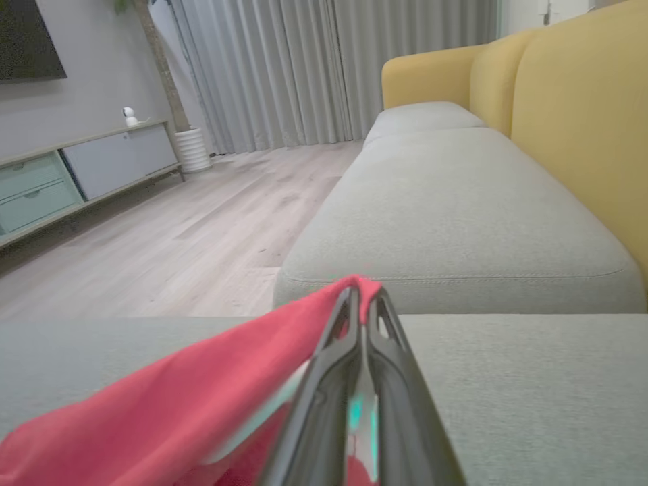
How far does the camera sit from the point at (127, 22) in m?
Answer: 2.91 m
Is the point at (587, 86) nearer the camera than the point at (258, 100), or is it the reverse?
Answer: The point at (587, 86)
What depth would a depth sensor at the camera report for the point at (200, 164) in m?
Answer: 3.23 m
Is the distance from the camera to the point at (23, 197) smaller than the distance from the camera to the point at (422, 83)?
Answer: Yes
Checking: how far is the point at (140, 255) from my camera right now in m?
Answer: 1.64 m
